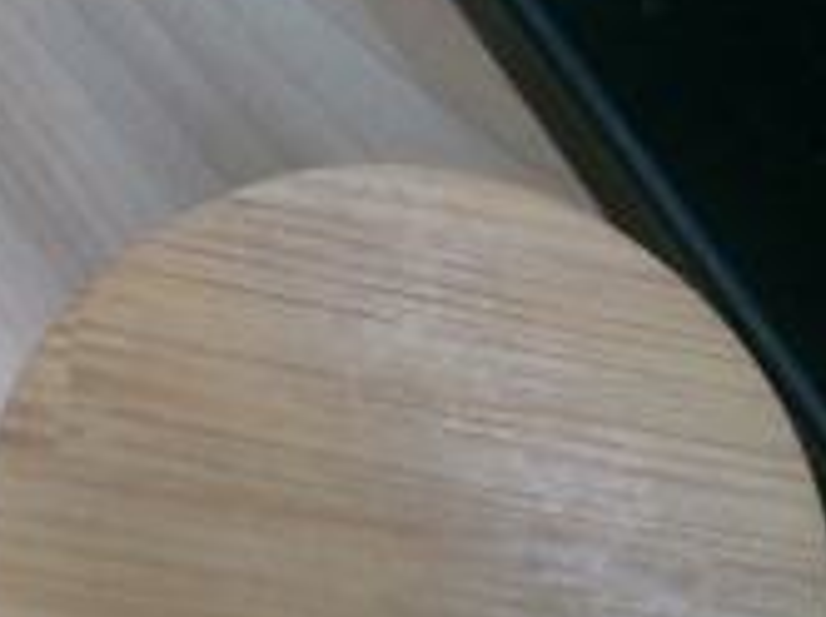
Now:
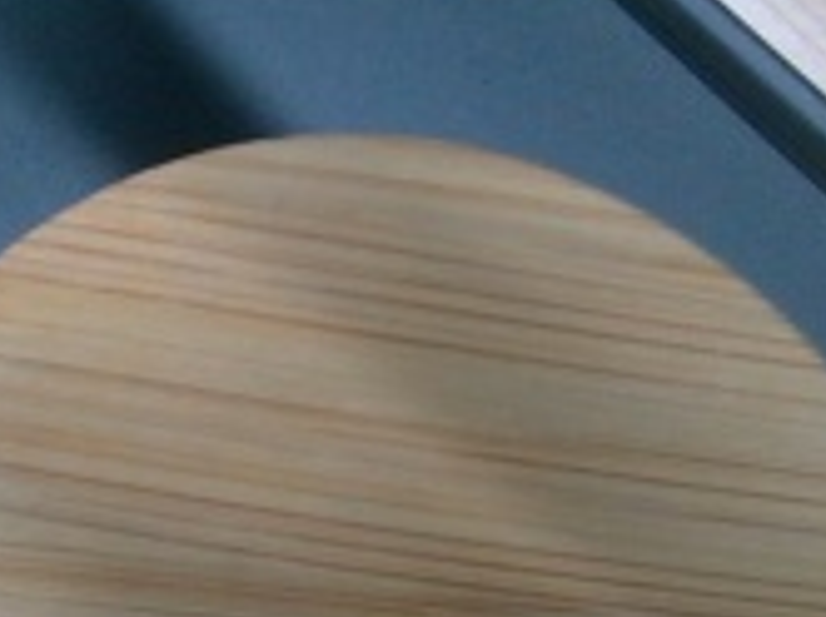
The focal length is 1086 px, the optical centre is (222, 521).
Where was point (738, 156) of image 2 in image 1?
out of view
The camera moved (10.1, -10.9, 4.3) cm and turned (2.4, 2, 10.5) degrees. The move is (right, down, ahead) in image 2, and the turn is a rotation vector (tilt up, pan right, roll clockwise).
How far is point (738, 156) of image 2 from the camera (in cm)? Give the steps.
In image 1: out of view, so can't triangulate
Estimated depth ≈ 17.6 cm
